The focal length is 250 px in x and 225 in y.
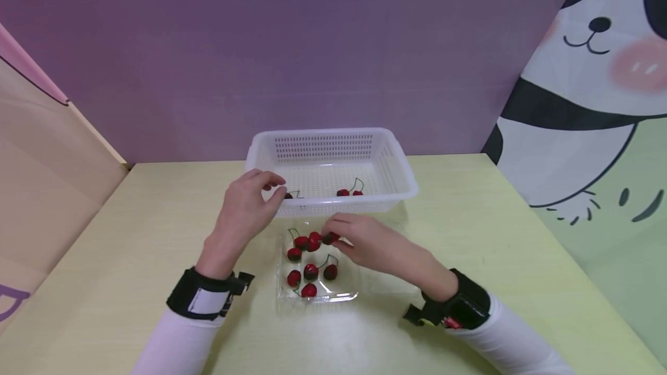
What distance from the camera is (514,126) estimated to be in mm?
630

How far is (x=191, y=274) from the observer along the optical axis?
0.318 m

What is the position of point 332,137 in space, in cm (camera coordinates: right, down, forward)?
(-0.1, -14.1, 64.6)

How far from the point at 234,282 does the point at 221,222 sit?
0.307 ft

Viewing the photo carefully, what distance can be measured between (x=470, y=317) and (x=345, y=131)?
493 mm

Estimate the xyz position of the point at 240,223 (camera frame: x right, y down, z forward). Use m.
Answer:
(-0.125, 0.053, 0.336)

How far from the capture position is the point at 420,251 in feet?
1.107

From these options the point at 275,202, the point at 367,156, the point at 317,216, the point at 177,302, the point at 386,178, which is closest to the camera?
the point at 177,302

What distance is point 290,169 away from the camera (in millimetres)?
671

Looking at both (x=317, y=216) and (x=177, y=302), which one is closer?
(x=177, y=302)

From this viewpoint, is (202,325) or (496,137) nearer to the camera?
(202,325)

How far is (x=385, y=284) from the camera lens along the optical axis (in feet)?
1.385

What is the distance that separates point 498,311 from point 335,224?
9.54 inches

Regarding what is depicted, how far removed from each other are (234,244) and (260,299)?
0.538 feet

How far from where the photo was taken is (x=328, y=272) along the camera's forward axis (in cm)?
44.7

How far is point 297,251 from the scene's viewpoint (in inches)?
18.51

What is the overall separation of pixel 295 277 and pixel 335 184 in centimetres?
27.6

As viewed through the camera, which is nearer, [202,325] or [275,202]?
[202,325]

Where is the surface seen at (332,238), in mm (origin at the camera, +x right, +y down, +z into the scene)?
(-2, 88, 392)

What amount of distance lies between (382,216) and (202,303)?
1.236 ft

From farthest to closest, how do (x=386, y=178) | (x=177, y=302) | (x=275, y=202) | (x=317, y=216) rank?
(x=386, y=178)
(x=317, y=216)
(x=275, y=202)
(x=177, y=302)

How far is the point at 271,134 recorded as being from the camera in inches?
24.41

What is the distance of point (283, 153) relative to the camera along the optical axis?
0.659m
